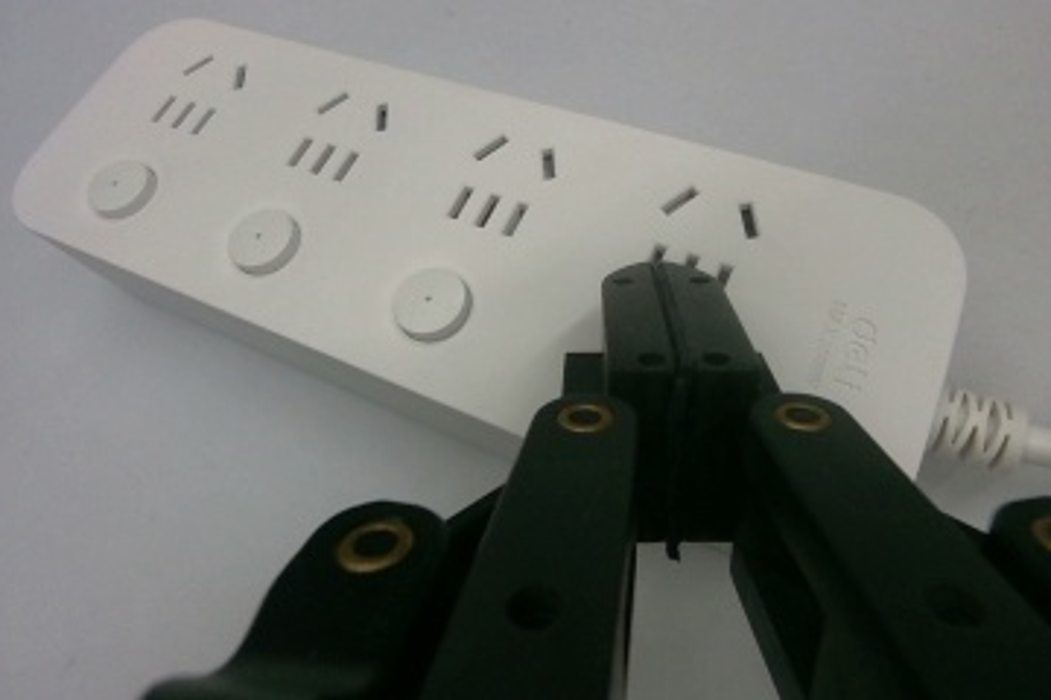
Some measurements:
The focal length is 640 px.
### Would the gripper, opening to 1 inch, be too small for the round button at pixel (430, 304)? (Y/N)
N

### In the camera's frame, what displacement brings the power strip at pixel (380, 214) to where the round button at pixel (430, 304) is? Give left/right, up/down and forward/back. [inches]
right 0.6 inches, down 0.8 inches and back 0.5 inches

